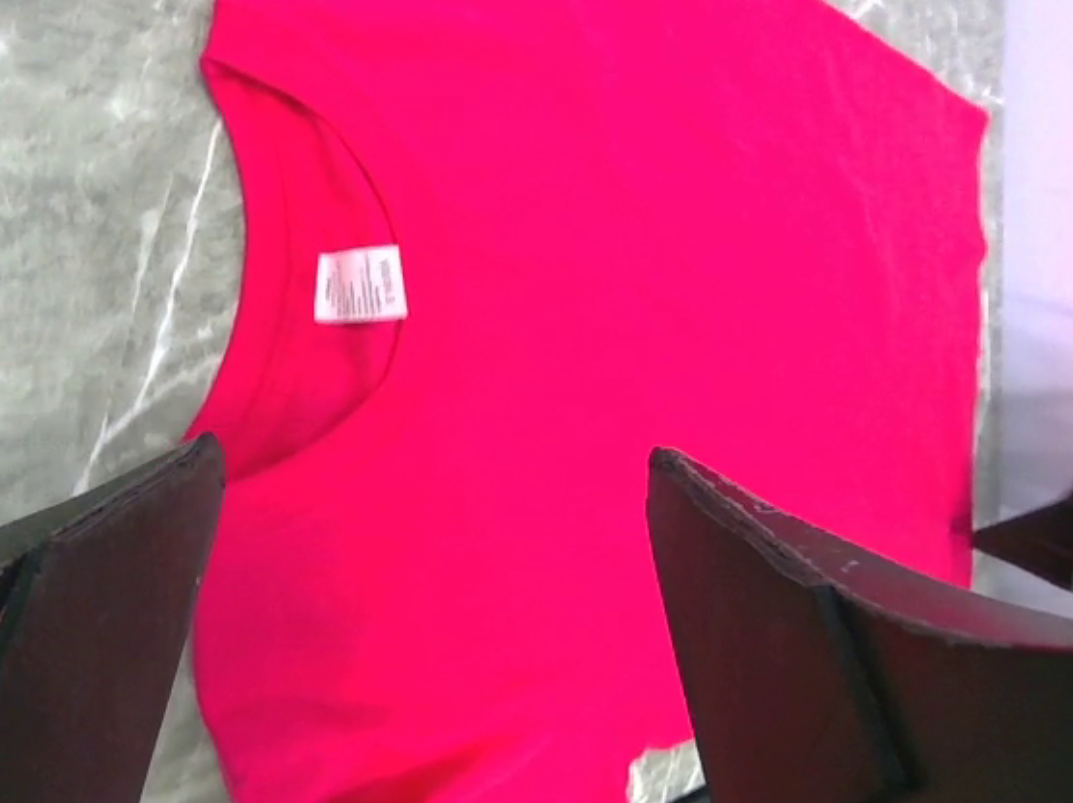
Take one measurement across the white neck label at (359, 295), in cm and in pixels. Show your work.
Real span ~ 2.8 cm
Edges: (355, 250), (362, 323)
Span in pixels = sqrt((362 - 355)**2 + (323 - 250)**2) = 73 px
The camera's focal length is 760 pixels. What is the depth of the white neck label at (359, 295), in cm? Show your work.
Depth = focal length * real span / span in pixels = 760 * 2.8 / 73 = 29.2 cm
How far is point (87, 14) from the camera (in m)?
0.24
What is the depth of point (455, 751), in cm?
31.3
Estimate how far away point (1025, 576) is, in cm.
69.6
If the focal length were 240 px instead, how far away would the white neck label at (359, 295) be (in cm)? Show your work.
Depth = focal length * real span / span in pixels = 240 * 2.8 / 73 = 9.2 cm
